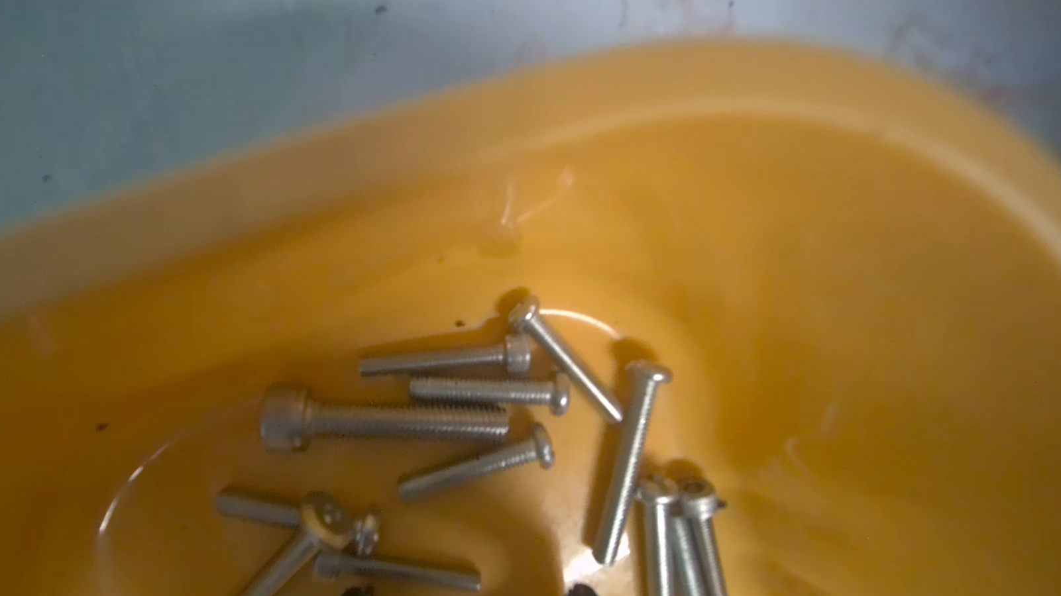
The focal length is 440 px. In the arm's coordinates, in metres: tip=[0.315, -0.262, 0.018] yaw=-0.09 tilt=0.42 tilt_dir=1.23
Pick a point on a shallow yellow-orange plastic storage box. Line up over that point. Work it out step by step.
Shallow yellow-orange plastic storage box: at (68, 561)
Spot straight below the gripper: (468, 590)
Gap right in the image ≈ -0.078 m
Gap up in the image ≈ 0.011 m
Image right, in the arm's axes = (cos(yaw), sin(yaw)) = (cos(-0.09), sin(-0.09)) = (0.996, -0.090)
Image up, in the arm's axes = (-sin(yaw), cos(yaw)) = (0.090, 0.996)
Move = gap right * image right + gap up * image up = -0.078 * (0.996, -0.090) + 0.011 * (0.090, 0.996) = (-0.077, 0.018) m
New position = tip + move = (0.315, -0.262) + (-0.077, 0.018) = (0.238, -0.244) m
Length of the move = sqrt((-0.077)^2 + 0.018^2) = 0.079 m
Already lined up (within 0.02 m)? 0.079 >= 0.02, so no
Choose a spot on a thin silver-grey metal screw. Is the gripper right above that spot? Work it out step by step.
Thin silver-grey metal screw: at (647, 373)
Spot straight below the gripper: (468, 590)
Gap right in the image ≈ 0.037 m
Gap up in the image ≈ 0.045 m
Image right, in the arm's axes = (cos(yaw), sin(yaw)) = (cos(-0.09), sin(-0.09)) = (0.996, -0.090)
Image up, in the arm's axes = (-sin(yaw), cos(yaw)) = (0.090, 0.996)
Move = gap right * image right + gap up * image up = 0.037 * (0.996, -0.090) + 0.045 * (0.090, 0.996) = (0.041, 0.041) m
New position = tip + move = (0.315, -0.262) + (0.041, 0.041) = (0.356, -0.221) m
Length of the move = sqrt(0.041^2 + 0.041^2) = 0.058 m
Lined up (within 0.02 m)? 0.058 >= 0.02, so no
